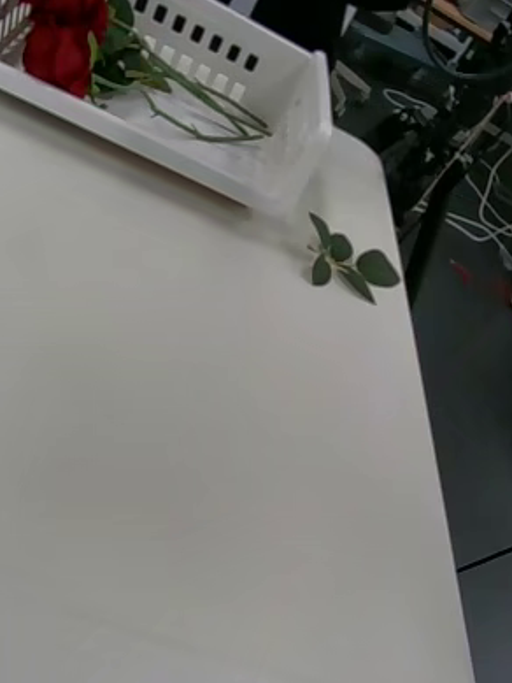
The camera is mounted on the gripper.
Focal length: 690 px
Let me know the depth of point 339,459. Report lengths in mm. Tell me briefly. Estimated at 553 millimetres.
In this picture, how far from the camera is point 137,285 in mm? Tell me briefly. Approximately 588 millimetres.
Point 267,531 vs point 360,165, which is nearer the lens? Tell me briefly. Closer: point 267,531
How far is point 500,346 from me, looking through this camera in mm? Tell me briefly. About 2530 millimetres.
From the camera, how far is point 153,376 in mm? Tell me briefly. 520 millimetres.
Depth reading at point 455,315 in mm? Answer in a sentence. Its depth is about 2546 millimetres.
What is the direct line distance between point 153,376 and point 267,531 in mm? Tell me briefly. Approximately 145 millimetres.
